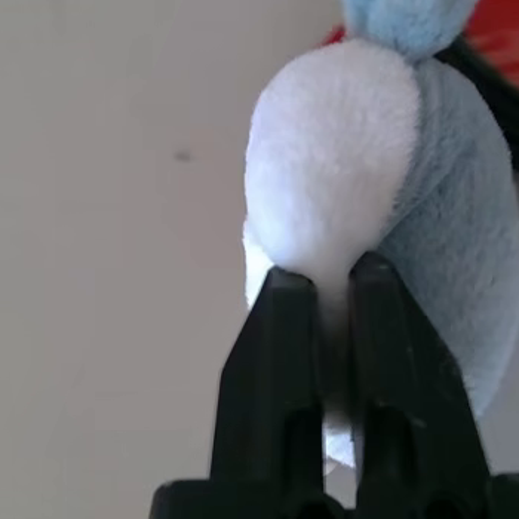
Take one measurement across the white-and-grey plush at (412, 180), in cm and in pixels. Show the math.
Actual size ≈ 5.8 cm
Edges: (246, 176), (512, 183)
Apparent size = √((512 − 246)² + (183 − 176)²) = 266 px
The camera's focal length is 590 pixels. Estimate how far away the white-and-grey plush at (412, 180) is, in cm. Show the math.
Distance from the camera = focal length × actual size ÷ apparent size = 590 × 5.8 ÷ 266 = 12.9 cm
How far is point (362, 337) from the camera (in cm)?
9.5
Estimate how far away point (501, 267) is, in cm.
12.0
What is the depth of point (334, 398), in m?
0.109
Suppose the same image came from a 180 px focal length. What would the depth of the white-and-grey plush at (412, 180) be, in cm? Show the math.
Distance from the camera = focal length × actual size ÷ apparent size = 180 × 5.8 ÷ 266 = 3.9 cm
